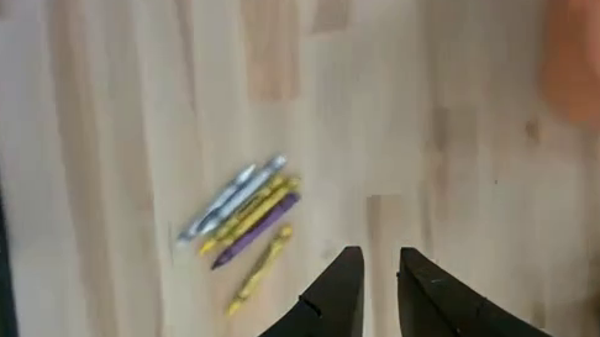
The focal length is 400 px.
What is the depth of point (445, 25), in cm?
29.7
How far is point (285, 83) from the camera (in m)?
0.312
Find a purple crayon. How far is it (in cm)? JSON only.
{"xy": [287, 203], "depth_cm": 31.6}
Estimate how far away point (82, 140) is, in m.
0.333
